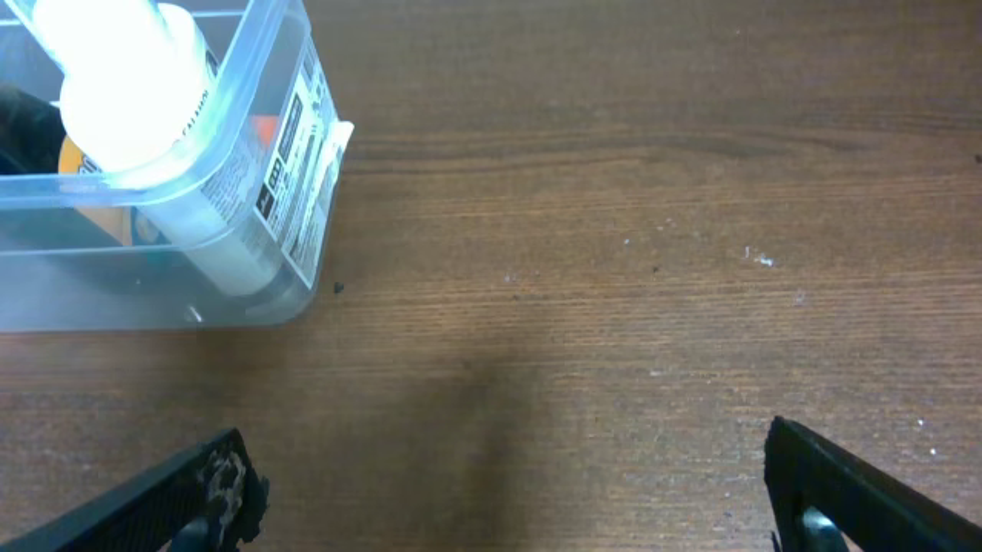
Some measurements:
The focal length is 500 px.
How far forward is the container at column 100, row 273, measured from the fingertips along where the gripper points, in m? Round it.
0.09
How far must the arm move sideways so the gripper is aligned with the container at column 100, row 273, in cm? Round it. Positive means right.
-14
